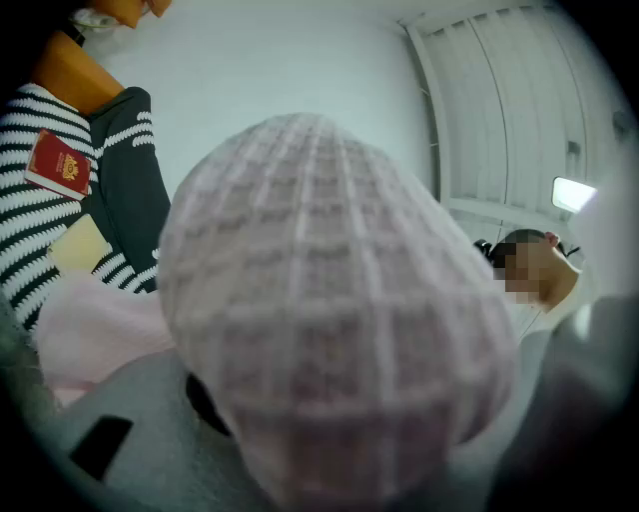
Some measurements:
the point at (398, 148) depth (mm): 1011
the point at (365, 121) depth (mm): 812
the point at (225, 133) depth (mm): 533
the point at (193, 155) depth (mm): 504
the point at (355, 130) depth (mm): 813
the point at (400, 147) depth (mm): 1017
